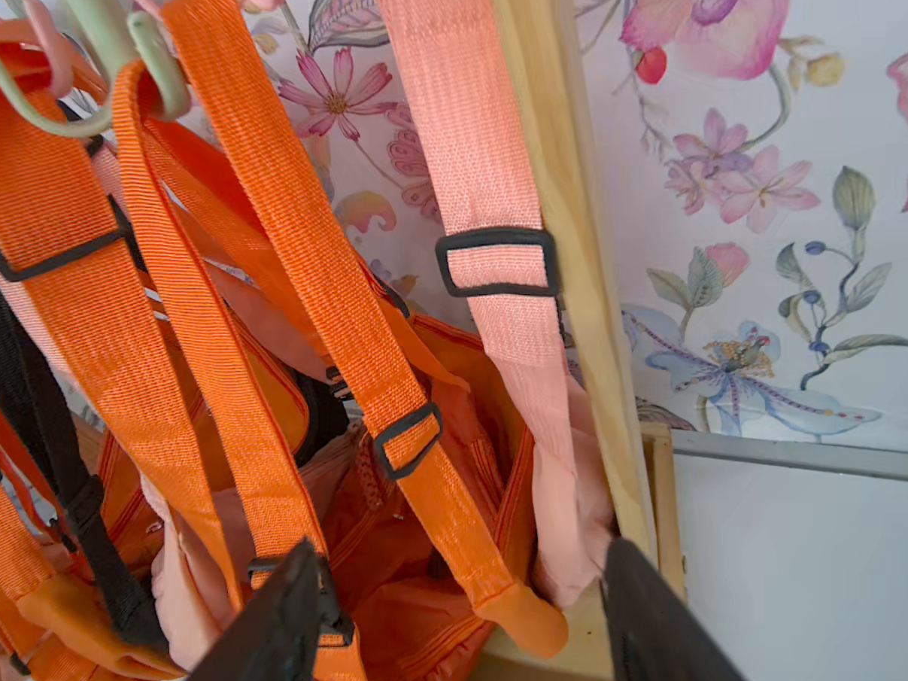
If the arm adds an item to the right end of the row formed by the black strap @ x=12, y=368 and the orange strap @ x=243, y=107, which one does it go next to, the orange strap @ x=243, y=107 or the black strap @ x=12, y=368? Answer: The orange strap
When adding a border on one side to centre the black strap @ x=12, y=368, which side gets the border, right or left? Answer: Left
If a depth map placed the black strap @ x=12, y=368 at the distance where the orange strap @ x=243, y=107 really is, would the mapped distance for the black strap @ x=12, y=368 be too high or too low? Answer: Too low
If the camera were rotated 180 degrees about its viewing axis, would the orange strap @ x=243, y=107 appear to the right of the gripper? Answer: Yes
